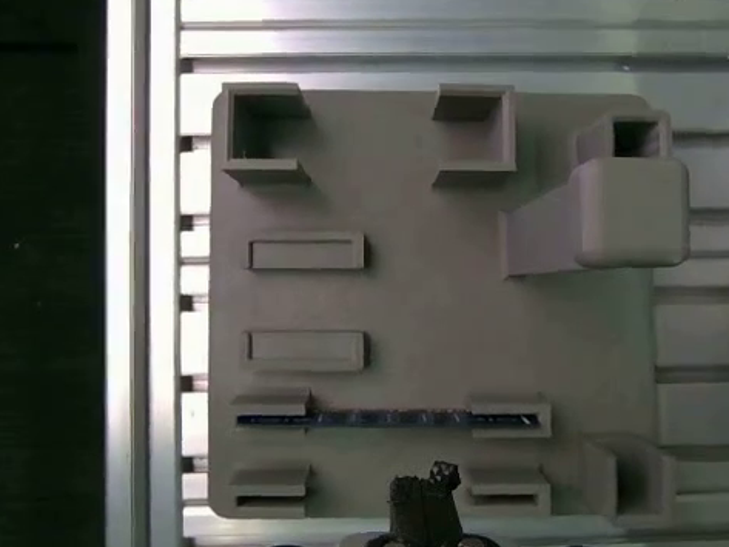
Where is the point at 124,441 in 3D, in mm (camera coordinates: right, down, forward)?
(-118, 83, 304)

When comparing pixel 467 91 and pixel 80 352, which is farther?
pixel 80 352

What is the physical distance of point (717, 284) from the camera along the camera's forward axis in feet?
1.00

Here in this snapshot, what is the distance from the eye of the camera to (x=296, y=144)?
0.30 meters

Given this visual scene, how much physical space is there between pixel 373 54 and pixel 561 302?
0.16m

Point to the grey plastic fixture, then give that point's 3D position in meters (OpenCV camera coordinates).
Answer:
(416, 287), at (0.026, 0.007, 0.297)

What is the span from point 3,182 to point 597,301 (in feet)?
3.82

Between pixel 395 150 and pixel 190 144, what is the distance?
10.4 cm

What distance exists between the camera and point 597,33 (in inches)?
12.06

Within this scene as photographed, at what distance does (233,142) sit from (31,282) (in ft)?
3.39

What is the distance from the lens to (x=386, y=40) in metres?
0.31

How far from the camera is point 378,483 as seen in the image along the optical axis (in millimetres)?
296

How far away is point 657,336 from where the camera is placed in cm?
30.3

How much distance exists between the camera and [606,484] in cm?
25.9

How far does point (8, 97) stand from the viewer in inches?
45.00

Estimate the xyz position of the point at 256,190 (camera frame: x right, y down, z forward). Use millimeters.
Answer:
(-52, -41, 300)

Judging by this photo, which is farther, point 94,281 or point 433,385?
point 94,281

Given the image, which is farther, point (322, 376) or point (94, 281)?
point (94, 281)
